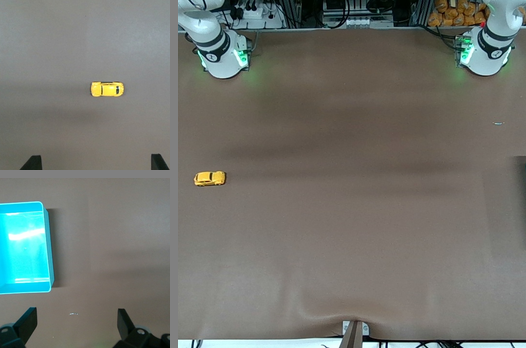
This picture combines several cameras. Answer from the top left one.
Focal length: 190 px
**How far apart sideways are the gripper tips and the car at (107, 89), and in what direction? (Unit: inches)**
0.3 inches right.

**Would the car at (107, 89) remain out ahead of the end effector after it moves 30 inches forward?**
No.

